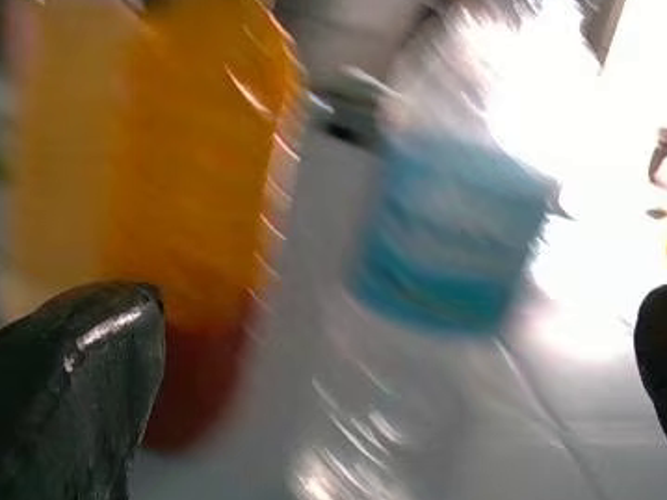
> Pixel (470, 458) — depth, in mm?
About 325 mm from the camera.
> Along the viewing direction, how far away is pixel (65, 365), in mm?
I'd say 70 mm.
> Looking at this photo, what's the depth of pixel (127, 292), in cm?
Estimated at 9.1 cm.
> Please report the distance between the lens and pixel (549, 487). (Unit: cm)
32.4 cm or so.
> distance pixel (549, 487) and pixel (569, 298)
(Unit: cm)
approx 26.2 cm
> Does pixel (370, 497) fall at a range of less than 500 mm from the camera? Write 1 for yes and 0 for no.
1
